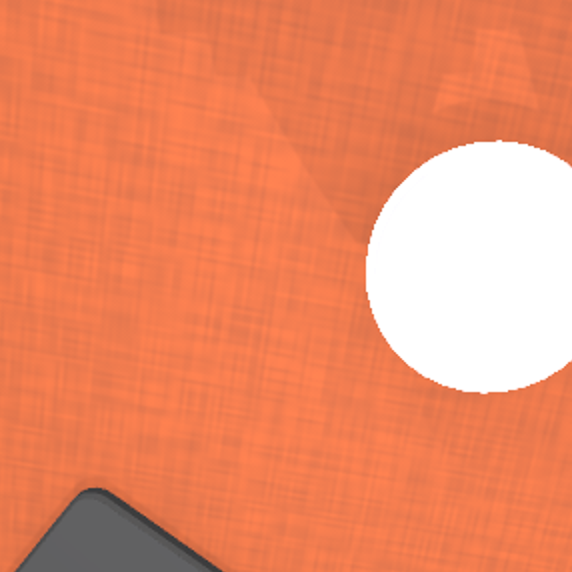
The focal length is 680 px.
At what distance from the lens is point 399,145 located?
0.263m

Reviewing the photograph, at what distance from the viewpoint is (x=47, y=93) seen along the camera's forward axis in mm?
278

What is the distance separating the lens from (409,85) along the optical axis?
0.260 m

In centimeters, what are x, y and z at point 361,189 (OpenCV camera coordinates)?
(3.0, -3.7, 26.8)

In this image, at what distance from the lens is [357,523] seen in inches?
11.38

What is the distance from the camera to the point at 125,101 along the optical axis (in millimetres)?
275

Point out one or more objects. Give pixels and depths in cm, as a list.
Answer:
- bowl (491, 267): 26.1 cm

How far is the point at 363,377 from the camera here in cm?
27.9

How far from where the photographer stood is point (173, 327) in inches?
11.25

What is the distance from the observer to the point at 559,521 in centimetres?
27.7

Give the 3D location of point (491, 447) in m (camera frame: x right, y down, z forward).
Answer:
(0.088, 0.069, 0.276)
